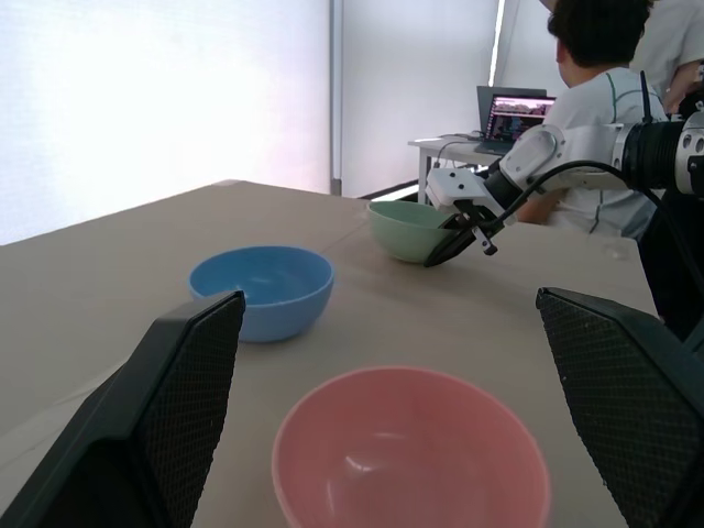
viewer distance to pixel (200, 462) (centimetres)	7.4
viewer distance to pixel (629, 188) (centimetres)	40.0
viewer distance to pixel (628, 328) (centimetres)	7.2
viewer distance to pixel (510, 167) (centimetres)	44.9
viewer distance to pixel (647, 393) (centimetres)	6.6
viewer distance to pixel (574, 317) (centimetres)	8.7
